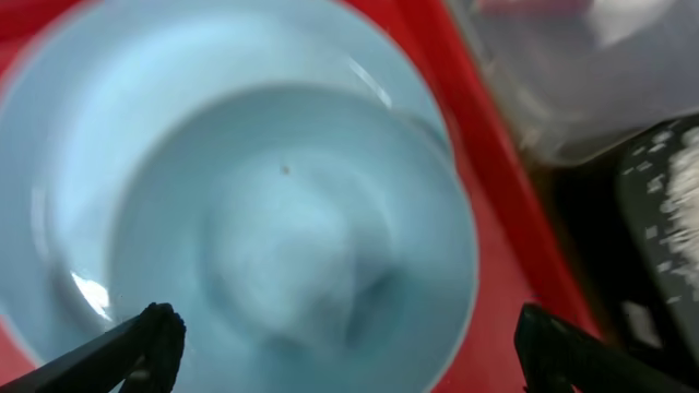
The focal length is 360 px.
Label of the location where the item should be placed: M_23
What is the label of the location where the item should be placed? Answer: M_23
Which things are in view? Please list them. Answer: A bowl, a larger round dish, a red surface, a clear plastic container, a dark patterned object and two black gripper tips are in view.
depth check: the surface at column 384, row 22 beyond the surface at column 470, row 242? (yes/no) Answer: Yes.
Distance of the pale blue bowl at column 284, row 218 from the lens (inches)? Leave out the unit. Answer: 6.2
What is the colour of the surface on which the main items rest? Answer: Red
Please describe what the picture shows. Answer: A pale blue bowl rests on a larger pale blue dish on a red surface, with a clear plastic container and a dark patterned object to the right and black gripper tips at the bottom.
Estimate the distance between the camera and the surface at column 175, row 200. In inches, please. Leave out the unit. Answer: 5.9
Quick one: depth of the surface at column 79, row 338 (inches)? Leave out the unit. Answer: 5.3
